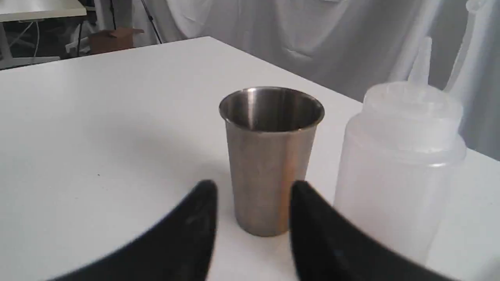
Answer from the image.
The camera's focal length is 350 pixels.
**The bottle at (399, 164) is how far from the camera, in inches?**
7.8in.

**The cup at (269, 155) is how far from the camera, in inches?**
10.7in.

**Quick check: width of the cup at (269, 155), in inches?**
2.8in.

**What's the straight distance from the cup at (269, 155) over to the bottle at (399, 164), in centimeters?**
10.1cm.

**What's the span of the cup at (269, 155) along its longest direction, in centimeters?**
13.5cm.

